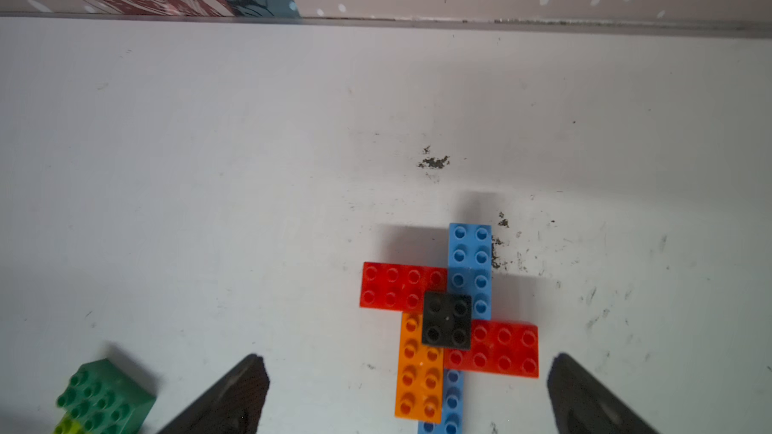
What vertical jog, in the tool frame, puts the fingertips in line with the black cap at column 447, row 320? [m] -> Down by 0.057m
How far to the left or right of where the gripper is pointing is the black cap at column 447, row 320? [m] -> Right by 0.025m
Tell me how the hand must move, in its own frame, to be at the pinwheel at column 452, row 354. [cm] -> Right by 3.0cm / down by 8.5cm / forward by 7.2cm
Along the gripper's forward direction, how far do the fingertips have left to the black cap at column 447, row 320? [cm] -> 7.3cm
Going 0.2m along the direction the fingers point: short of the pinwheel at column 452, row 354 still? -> No
